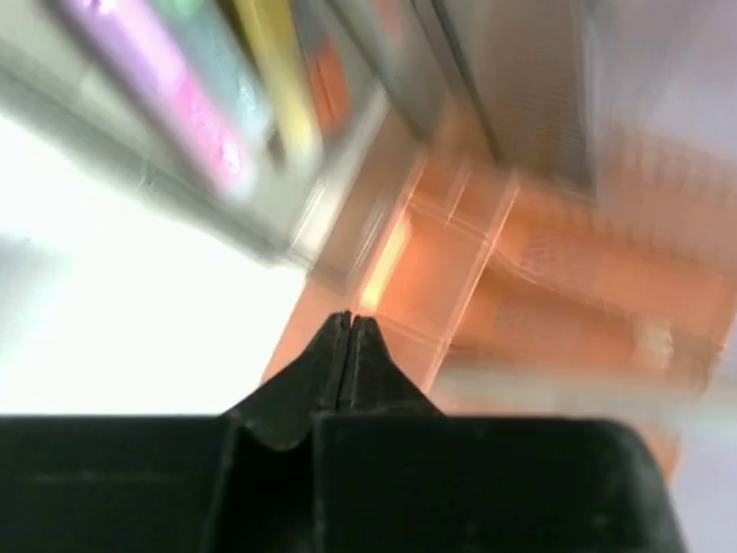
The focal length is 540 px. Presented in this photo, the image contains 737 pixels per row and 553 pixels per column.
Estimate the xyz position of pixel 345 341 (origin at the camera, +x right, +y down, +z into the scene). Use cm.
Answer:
(-0.5, 1.4, 11.8)

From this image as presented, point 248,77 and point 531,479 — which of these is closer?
point 531,479

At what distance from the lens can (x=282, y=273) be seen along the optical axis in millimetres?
344

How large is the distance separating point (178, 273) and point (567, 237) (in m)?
0.454

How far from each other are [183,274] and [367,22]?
14.9 cm

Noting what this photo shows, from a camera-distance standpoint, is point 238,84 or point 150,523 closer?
point 150,523

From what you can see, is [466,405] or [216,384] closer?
[216,384]

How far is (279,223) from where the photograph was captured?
32.3cm

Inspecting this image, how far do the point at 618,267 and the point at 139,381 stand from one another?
1.601ft

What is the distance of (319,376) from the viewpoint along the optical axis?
0.097 m

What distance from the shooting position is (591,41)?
0.519 ft

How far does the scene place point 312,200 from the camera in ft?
1.123

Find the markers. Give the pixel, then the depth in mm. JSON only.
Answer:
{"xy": [149, 62], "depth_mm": 194}

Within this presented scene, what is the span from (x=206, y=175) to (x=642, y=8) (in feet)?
1.620

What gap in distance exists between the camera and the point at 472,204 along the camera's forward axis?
0.387 meters

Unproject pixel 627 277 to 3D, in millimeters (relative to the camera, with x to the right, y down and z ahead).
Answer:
(274, 1, 566)

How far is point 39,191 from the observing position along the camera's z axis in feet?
0.653

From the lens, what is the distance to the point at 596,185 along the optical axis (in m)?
0.263
